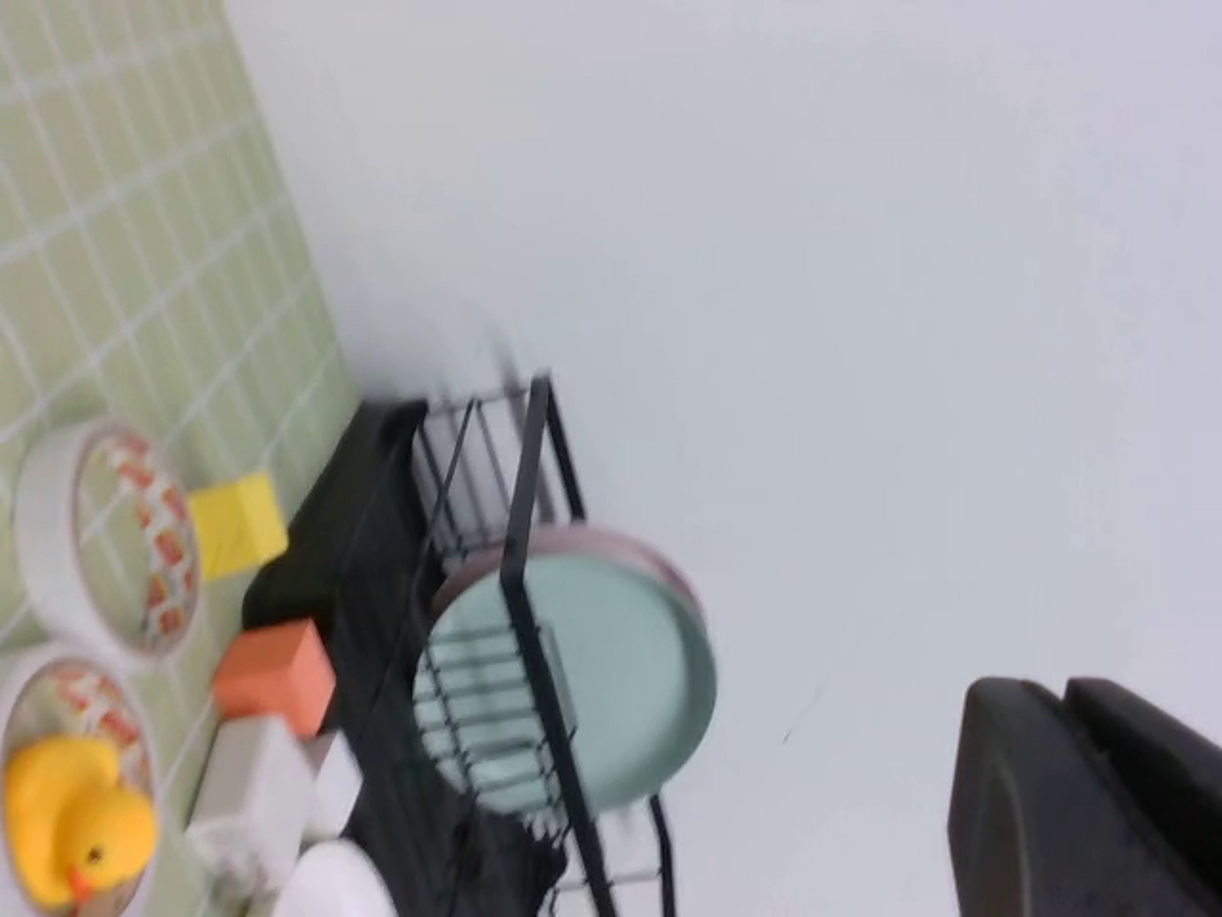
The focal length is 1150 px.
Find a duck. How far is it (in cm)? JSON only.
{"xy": [83, 830], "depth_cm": 33.1}
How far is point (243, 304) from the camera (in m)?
0.61
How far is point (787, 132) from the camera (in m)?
0.72
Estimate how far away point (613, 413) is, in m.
0.79
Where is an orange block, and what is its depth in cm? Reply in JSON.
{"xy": [273, 669], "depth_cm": 48.7}
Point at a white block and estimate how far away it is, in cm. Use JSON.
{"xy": [249, 820], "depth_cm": 44.2}
